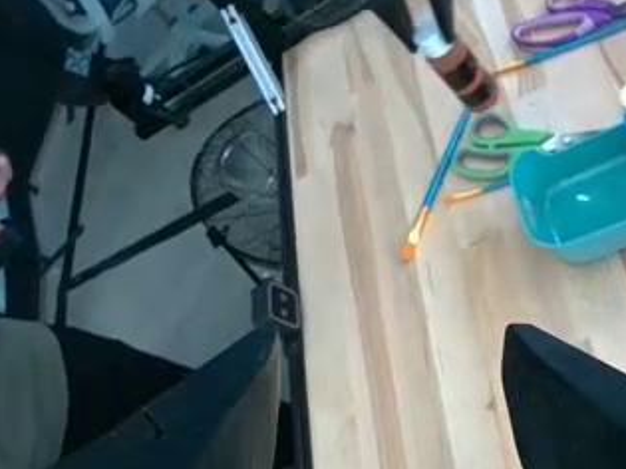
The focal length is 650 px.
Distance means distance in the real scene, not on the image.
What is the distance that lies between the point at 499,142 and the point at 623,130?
0.129m

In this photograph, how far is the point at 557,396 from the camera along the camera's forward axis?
3.28 inches

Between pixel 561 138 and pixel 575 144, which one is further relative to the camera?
pixel 561 138

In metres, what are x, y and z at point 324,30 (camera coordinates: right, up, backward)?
(0.018, 0.282, -0.898)

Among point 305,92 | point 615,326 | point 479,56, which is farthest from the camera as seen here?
point 305,92

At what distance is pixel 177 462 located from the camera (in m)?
0.062

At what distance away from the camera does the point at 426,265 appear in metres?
0.626

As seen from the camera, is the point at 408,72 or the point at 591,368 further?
the point at 408,72

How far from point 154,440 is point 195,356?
200.9 cm

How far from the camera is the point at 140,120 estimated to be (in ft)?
3.406

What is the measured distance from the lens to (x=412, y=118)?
725mm

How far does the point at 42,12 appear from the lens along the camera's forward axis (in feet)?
7.824

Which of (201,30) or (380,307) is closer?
(380,307)

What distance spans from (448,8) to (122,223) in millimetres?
2304

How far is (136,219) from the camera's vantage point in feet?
8.426

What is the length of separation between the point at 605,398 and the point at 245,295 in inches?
76.78

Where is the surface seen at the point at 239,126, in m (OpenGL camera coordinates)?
(-0.172, 0.258, -1.550)

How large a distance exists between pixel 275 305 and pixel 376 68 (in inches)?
13.05

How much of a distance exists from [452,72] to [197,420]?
506 millimetres

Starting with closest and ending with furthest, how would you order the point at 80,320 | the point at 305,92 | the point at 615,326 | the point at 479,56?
the point at 615,326 → the point at 479,56 → the point at 305,92 → the point at 80,320

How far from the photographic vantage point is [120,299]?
2.410m

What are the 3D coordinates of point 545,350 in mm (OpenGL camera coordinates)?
(34, -17, -91)

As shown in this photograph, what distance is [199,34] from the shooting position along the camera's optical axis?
2.605m
